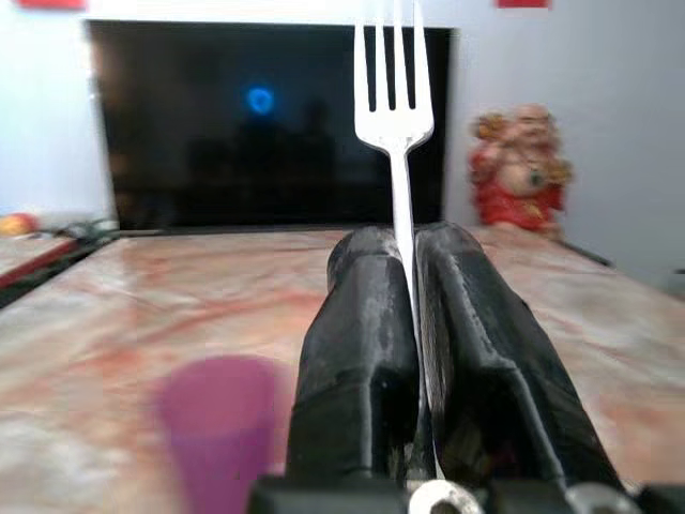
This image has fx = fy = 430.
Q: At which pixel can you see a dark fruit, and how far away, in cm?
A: I can't see the dark fruit here.
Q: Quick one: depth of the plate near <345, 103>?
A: No plate in view, so I can't say.
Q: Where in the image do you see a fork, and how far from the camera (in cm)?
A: <394, 117>, 12.2 cm
